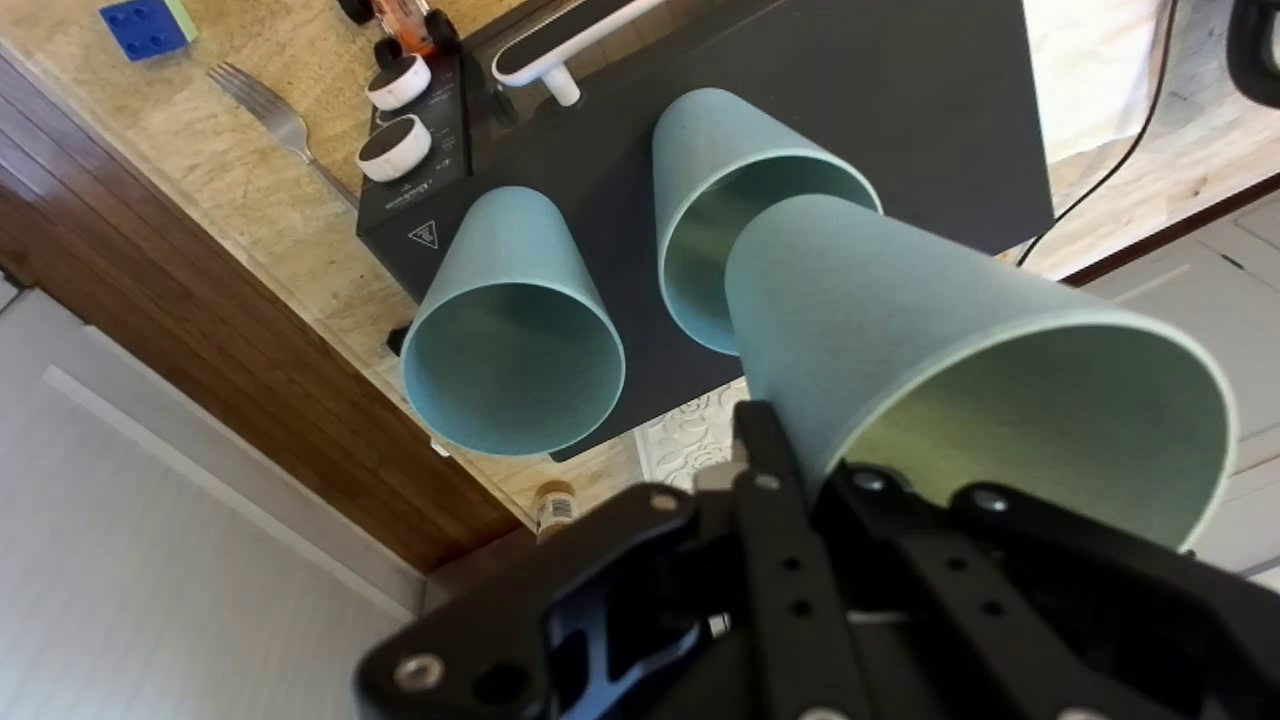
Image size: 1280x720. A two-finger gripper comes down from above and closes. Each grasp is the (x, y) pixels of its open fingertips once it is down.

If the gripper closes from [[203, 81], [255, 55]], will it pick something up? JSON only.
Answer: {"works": true}

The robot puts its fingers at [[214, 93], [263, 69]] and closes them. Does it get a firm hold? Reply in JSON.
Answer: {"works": true}

